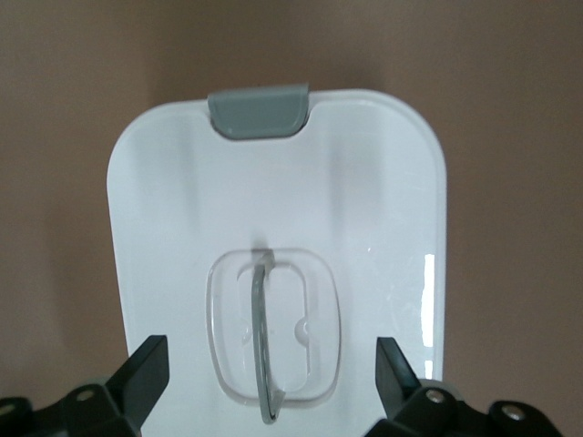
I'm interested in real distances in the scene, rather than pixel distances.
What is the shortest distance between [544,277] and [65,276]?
0.55 m

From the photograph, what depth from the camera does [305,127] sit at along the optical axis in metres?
0.22

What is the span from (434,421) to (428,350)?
0.546 ft

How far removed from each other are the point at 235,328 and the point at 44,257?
313 mm

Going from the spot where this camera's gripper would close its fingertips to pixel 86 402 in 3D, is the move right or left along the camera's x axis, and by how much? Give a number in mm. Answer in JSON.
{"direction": "left", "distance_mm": 50}

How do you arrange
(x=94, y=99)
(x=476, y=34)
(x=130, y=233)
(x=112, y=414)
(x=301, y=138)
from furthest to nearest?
1. (x=94, y=99)
2. (x=476, y=34)
3. (x=130, y=233)
4. (x=301, y=138)
5. (x=112, y=414)

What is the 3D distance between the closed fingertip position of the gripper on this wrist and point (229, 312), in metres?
0.10

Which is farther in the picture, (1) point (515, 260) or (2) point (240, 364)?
(1) point (515, 260)

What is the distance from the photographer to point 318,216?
0.777ft

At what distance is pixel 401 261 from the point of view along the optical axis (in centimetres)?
23.5

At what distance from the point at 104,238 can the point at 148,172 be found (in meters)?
0.22

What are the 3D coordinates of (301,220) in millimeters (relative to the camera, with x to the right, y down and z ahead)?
(5, -1, 239)

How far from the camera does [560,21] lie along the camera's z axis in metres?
0.33

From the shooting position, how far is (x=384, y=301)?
243 mm

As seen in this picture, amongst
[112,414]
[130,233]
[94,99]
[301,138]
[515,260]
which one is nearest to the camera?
[112,414]

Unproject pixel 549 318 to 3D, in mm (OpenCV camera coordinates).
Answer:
(271, 102, 371)

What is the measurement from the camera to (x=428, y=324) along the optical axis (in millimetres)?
241

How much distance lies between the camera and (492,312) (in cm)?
37.7

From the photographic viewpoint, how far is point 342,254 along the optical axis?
9.47 inches

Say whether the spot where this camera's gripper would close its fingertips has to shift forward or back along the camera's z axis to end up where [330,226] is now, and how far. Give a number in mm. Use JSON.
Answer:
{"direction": "forward", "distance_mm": 73}

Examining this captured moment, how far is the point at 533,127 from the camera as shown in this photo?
0.34 metres

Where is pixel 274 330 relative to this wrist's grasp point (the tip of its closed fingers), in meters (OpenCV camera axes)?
(-0.004, 0.017, 0.095)

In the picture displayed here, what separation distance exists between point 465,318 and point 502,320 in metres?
0.04

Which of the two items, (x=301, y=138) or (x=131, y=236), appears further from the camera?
(x=131, y=236)

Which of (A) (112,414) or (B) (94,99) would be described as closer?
(A) (112,414)

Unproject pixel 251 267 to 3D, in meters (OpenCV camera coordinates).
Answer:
(-0.030, 0.032, 0.252)

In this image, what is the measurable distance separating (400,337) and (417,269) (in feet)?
0.17
